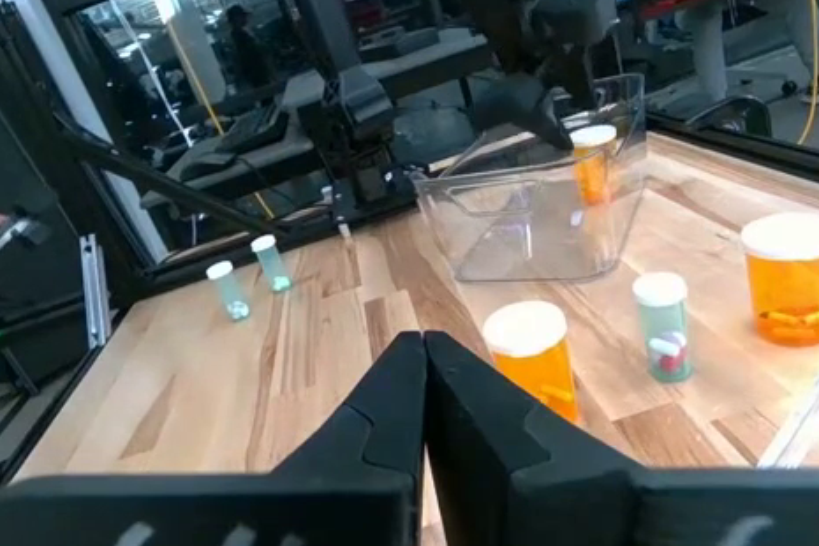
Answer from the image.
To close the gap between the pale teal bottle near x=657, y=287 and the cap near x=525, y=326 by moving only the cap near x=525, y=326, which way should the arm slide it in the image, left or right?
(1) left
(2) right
2

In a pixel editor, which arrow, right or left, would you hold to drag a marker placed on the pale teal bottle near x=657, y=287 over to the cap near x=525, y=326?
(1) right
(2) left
2

